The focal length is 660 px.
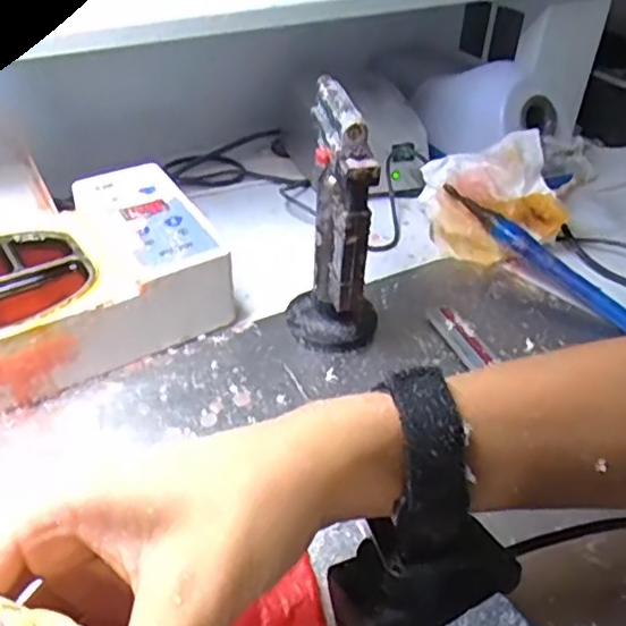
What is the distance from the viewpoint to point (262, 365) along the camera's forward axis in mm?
408

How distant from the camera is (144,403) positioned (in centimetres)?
37.5

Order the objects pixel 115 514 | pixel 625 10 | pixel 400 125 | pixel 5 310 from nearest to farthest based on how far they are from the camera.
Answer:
pixel 115 514 < pixel 5 310 < pixel 400 125 < pixel 625 10

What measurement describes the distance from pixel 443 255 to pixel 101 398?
28.1 cm

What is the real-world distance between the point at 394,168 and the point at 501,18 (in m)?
0.217

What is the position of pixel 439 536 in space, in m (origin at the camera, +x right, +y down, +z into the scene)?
(0.045, 0.081, 0.238)

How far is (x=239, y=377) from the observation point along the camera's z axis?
1.307ft

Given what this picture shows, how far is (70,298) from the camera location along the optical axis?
0.366 m

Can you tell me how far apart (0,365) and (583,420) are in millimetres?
284

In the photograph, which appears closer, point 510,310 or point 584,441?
point 584,441

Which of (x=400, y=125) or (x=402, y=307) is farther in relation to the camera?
(x=400, y=125)

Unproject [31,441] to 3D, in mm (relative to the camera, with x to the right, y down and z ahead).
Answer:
(-150, 68, 352)

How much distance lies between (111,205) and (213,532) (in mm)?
287

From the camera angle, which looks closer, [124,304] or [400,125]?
[124,304]

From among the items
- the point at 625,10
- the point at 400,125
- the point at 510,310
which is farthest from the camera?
the point at 625,10

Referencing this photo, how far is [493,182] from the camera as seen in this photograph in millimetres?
536

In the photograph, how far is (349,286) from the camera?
0.386m

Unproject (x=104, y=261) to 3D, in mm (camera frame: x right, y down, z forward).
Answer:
(-123, -30, 390)

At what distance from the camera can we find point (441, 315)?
1.449 feet

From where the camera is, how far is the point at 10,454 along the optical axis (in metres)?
0.347

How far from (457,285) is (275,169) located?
0.845 feet

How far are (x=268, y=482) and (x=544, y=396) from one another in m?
0.106

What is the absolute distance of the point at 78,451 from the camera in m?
0.346
